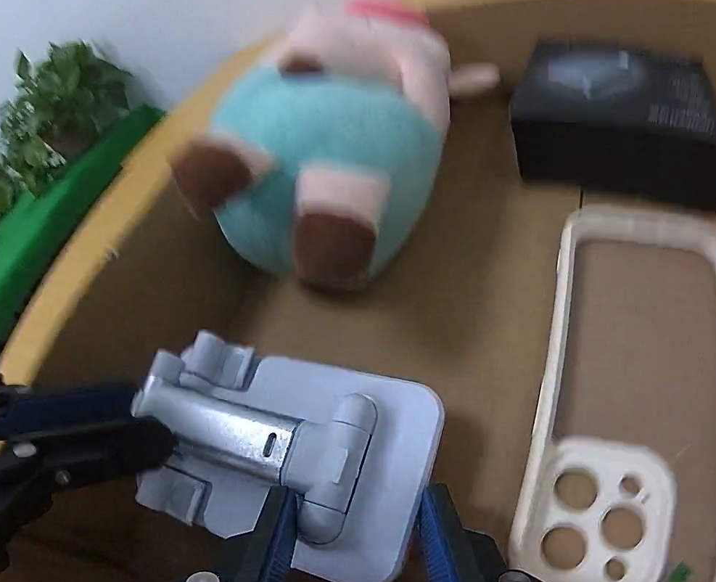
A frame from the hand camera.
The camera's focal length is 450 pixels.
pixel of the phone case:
column 646, row 429
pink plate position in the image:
no pink plate visible
